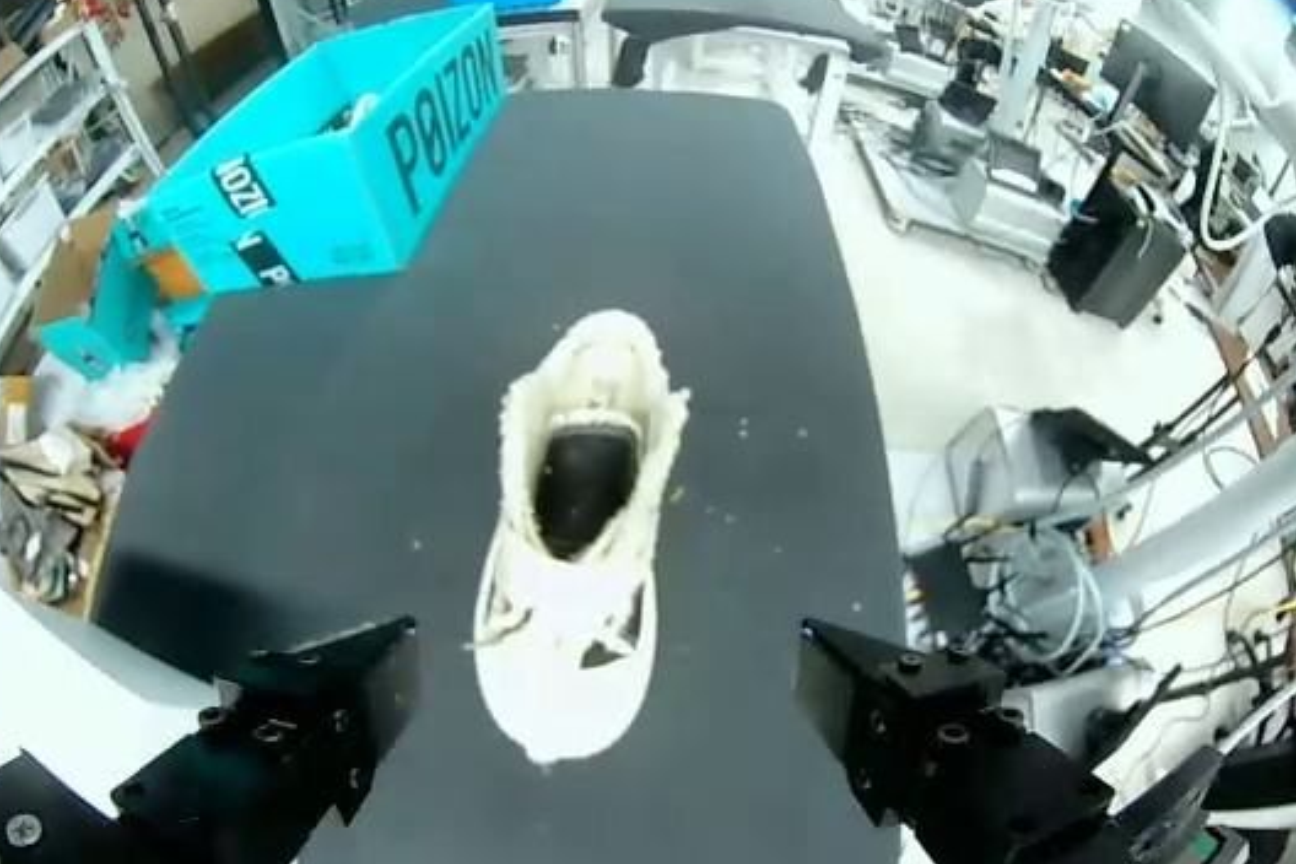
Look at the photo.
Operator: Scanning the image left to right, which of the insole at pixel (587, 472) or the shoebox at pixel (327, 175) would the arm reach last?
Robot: the insole
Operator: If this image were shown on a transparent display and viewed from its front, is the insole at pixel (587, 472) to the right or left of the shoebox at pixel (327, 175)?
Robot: right
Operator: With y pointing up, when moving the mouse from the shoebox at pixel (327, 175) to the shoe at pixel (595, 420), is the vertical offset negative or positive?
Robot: negative
